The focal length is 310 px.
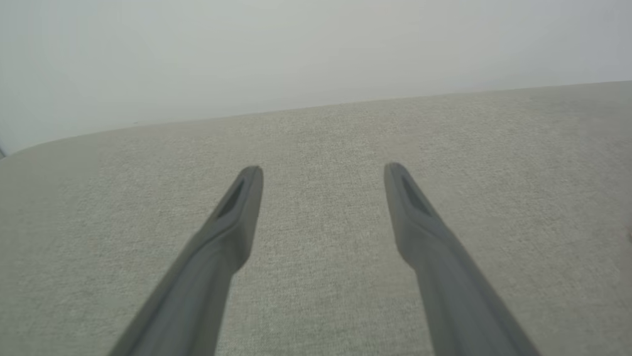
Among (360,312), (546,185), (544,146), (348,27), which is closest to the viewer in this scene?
(360,312)

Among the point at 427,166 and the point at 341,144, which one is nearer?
the point at 427,166

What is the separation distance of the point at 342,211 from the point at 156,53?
472mm

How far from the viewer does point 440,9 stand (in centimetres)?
49.1

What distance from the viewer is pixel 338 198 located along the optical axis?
249mm

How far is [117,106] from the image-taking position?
58.0 centimetres

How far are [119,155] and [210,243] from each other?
0.34 meters

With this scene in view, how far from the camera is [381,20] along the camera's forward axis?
500 mm

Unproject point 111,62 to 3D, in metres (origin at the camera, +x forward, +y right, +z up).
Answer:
(0.530, -0.351, 0.199)

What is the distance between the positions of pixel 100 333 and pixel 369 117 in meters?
0.31

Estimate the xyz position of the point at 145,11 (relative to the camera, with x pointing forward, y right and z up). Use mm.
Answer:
(483, -273, 266)

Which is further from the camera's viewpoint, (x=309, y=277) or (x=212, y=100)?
(x=212, y=100)

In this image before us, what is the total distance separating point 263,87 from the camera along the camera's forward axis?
0.56m

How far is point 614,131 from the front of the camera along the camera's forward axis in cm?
29.0

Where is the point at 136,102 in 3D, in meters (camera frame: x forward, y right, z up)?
(0.576, -0.330, 0.139)

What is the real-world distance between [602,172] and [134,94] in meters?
0.68

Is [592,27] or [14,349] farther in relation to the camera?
[592,27]

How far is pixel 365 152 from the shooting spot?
298mm

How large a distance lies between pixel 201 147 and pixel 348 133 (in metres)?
0.16

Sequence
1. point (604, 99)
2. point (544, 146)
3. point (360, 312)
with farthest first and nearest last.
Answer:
1. point (604, 99)
2. point (544, 146)
3. point (360, 312)

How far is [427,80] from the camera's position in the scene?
0.56 m

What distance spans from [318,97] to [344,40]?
11.5 cm

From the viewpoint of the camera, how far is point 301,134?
34.3 centimetres
